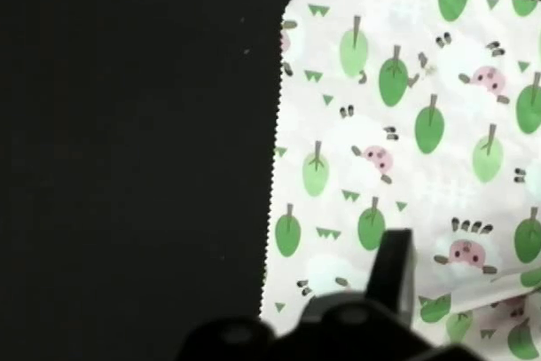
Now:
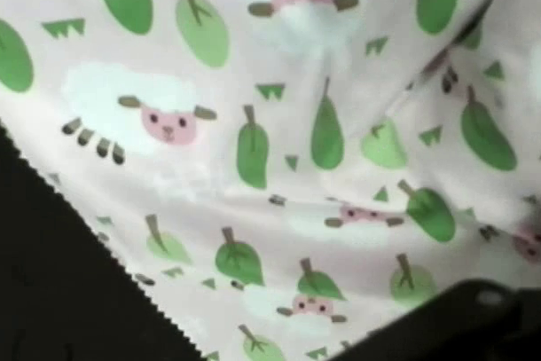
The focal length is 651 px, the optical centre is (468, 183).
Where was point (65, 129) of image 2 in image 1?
[298, 283]
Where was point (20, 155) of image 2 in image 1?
[263, 287]
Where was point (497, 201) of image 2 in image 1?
out of view
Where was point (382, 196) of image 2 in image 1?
out of view
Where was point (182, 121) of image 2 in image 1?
hidden
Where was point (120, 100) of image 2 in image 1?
[336, 279]
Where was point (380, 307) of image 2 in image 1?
out of view
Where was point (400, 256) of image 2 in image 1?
out of view
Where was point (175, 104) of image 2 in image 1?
hidden
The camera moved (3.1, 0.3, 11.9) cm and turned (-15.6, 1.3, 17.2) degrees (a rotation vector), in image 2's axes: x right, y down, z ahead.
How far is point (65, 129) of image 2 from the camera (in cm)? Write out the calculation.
Match in image 1: (298, 283)
Lens distortion: small
With the camera's turn undone = (298, 283) rotated by (15.6, -1.3, -17.2) degrees = (295, 155)
Parallax in x = 295 - 65 = 230 px
Pixels from centre = 295 - 468 = -173 px
Depth = (focal length * move right - pixels from centre * move ahead) / parallax = (651 * 3.1 - (-173) * 11.9) / 230 = (2018.1 - (-2058.7)) / 230 = 4076.8 / 230 = 17.7 cm
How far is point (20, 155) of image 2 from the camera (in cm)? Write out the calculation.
Match in image 1: (263, 287)
Lens distortion: small
With the camera's turn undone = (263, 287) rotated by (15.6, -1.3, -17.2) degrees = (264, 169)
Parallax in x = 264 - 20 = 244 px
Pixels from centre = 264 - 468 = -204 px
Depth = (focal length * move right - pixels from centre * move ahead) / parallax = (651 * 3.1 - (-204) * 11.9) / 244 = (2018.1 - (-2427.6)) / 244 = 4445.7 / 244 = 18.2 cm
